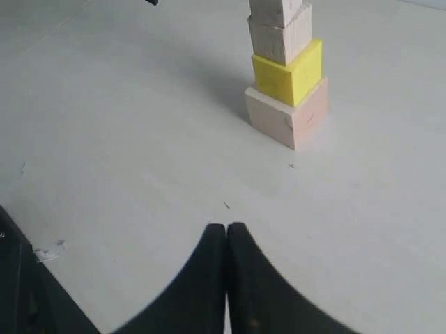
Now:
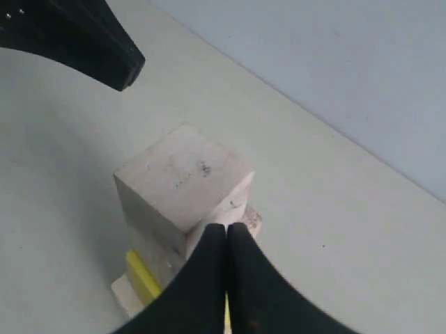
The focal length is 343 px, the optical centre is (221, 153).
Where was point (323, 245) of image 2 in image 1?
[366, 64]
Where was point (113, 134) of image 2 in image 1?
[206, 46]
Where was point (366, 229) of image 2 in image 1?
[396, 47]
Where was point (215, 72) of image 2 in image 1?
out of view
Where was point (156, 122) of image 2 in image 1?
[231, 30]
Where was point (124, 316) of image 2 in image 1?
[251, 129]
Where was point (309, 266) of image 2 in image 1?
[358, 77]
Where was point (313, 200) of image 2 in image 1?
[354, 42]
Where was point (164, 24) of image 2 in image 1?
out of view
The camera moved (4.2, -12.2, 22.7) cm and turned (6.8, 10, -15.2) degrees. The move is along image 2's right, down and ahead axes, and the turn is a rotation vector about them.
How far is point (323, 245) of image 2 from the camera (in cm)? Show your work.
Match in image 1: (366, 64)
Lens distortion: small
Without the rotation = (366, 64) rotated by (-6.8, -10, 15.2) degrees = (310, 140)
Disparity in y = 140 - 245 = -105 px
Pixels from centre = 140 - 153 = -13 px
Depth = (focal length * move down - pixels from centre * move ahead) / disparity = (343 * (-12.2) - (-13) * 22.7) / (-105) = (-4184.6 - (-295.1)) / (-105) = -3889.5 / (-105) = 37.0 cm
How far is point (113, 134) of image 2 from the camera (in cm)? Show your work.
Match in image 1: (206, 46)
Lens distortion: small
Without the rotation = (206, 46) rotated by (-6.8, -10, 15.2) degrees = (170, 80)
Disparity in x = 170 - 113 = 57 px
Pixels from centre = 170 - 221 = -51 px
Depth = (focal length * move right - pixels from centre * move ahead) / disparity = (343 * 4.2 - (-51) * 22.7) / 57 = (1440.6 - (-1157.7)) / 57 = 2598.3 / 57 = 45.6 cm
